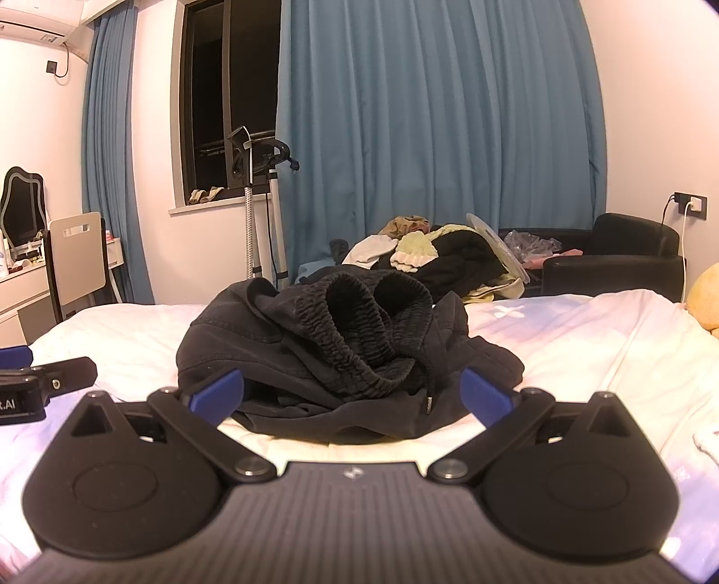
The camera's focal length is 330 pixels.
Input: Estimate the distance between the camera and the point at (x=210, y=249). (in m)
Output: 1.694 m
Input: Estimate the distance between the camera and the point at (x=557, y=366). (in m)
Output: 0.391 m
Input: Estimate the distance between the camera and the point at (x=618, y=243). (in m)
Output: 1.182 m
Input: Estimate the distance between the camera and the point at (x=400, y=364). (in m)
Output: 0.341 m
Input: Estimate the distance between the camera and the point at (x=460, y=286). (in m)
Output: 1.063 m
